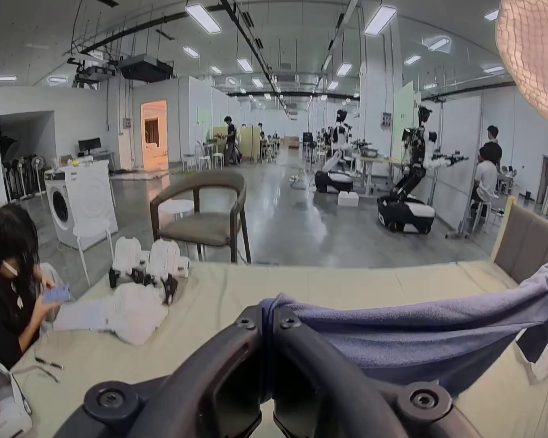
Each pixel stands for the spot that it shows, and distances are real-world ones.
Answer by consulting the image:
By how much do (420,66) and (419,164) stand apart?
5948mm

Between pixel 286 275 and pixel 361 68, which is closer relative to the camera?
pixel 286 275

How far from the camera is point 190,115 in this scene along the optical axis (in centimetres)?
589.8

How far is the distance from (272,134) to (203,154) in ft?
7.843

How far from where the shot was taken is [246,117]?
690.8cm

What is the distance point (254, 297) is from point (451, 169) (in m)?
3.147

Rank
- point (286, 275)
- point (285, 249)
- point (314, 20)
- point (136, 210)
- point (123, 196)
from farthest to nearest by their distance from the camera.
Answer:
point (314, 20) → point (123, 196) → point (136, 210) → point (285, 249) → point (286, 275)

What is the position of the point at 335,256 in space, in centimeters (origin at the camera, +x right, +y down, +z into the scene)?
(56.2, 34.2, 197.9)

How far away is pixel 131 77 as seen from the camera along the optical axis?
4835 mm

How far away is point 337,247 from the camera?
84.02 inches

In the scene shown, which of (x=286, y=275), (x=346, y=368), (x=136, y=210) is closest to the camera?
(x=346, y=368)

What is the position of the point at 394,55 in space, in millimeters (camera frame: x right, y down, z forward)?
(3206, -4200, 4199)

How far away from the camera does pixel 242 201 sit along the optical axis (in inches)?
51.65

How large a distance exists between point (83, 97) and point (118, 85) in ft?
3.886

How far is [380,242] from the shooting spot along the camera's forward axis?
2203 millimetres

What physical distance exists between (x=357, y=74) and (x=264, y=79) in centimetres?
320.9

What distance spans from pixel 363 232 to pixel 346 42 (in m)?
5.852

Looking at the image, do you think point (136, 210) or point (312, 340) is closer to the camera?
point (312, 340)

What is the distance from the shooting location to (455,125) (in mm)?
2169

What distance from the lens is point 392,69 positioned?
171.86 inches

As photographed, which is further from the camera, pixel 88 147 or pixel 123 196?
pixel 88 147

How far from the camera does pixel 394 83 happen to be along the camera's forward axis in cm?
448.4

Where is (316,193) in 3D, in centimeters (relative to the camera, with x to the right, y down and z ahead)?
(77.2, -46.5, 398.0)
